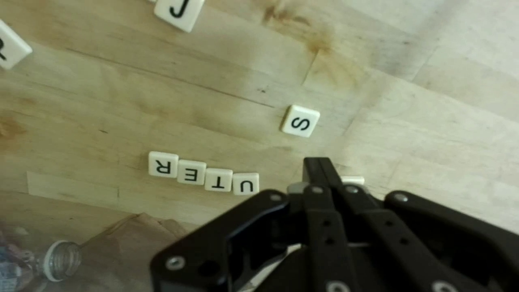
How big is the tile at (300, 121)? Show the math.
Actual span ≈ 2.0 cm
Endpoints: (286, 117), (315, 126)
Span in the image = √((315 - 286)² + (126 - 117)²) = 30 px
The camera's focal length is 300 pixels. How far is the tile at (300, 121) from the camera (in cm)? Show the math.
Depth = focal length · actual span / span in the image = 300 · 2.0 / 30 = 20.0 cm
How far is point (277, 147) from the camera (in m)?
0.20
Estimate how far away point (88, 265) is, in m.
0.26
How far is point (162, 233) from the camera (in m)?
0.24
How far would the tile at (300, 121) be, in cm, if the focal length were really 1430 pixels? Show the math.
Depth = focal length · actual span / span in the image = 1430 · 2.0 / 30 = 95.3 cm
